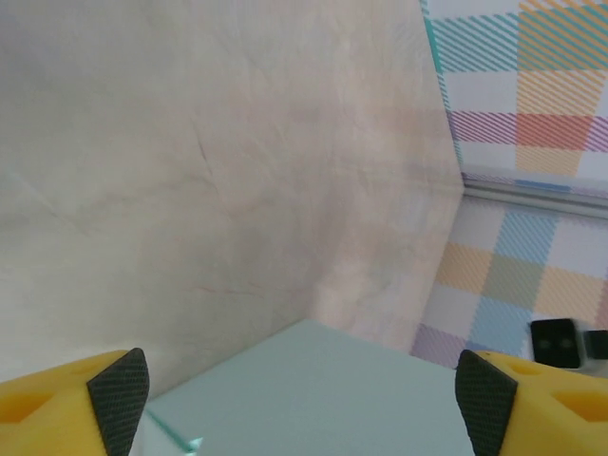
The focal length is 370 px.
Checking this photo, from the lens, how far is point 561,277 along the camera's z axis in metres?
0.656

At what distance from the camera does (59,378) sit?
7.3cm

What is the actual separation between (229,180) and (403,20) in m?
0.250

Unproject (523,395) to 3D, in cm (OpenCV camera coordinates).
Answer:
(4.1, 3.0, 6.7)

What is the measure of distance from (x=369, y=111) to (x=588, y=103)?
320 millimetres

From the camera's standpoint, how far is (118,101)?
0.488ft

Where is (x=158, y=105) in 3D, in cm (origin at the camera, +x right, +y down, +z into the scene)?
(-6.2, -5.4, 16.3)

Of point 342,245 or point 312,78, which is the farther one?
point 342,245

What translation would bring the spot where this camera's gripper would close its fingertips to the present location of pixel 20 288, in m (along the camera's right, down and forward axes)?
(-0.103, -0.014, 0.042)

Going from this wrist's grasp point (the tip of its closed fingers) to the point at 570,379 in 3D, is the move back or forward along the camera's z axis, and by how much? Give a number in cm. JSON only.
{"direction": "back", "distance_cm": 2.1}

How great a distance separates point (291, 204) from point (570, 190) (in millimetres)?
628

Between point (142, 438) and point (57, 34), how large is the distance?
19.3 cm

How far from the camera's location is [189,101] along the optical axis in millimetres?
175

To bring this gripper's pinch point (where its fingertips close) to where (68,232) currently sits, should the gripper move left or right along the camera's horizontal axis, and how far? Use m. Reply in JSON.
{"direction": "left", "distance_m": 0.091}

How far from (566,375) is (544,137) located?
1.910 ft

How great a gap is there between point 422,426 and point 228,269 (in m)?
0.134

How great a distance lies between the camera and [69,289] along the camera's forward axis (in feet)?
0.492

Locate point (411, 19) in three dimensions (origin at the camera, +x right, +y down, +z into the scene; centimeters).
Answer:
(10.9, -20.2, 35.5)

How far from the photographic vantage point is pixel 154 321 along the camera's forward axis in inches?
7.41

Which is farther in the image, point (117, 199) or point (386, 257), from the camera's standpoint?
point (386, 257)

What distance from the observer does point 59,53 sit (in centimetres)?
12.9

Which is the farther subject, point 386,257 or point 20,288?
point 386,257

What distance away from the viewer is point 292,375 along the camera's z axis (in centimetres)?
22.6

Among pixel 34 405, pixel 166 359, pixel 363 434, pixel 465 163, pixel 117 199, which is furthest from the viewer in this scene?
pixel 465 163

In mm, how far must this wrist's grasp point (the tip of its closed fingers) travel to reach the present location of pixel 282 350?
171

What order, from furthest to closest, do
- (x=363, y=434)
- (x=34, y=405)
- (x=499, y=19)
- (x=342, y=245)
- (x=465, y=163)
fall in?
(x=465, y=163) → (x=499, y=19) → (x=342, y=245) → (x=363, y=434) → (x=34, y=405)

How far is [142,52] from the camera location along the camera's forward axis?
0.498 feet
